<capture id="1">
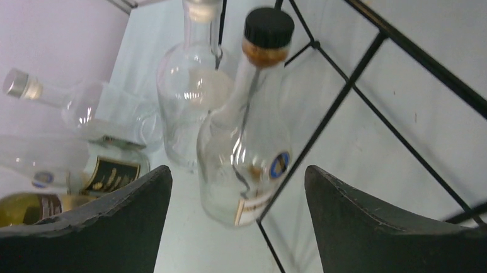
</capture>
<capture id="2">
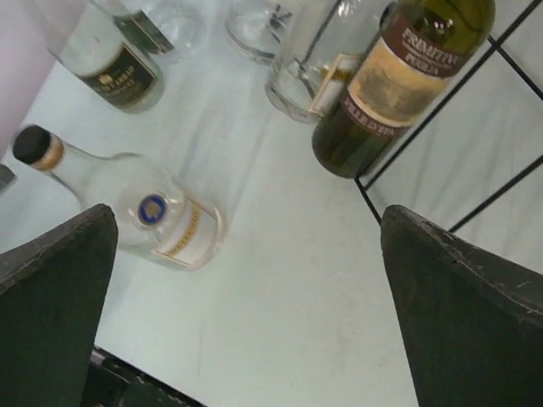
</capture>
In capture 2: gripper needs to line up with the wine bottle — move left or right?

right

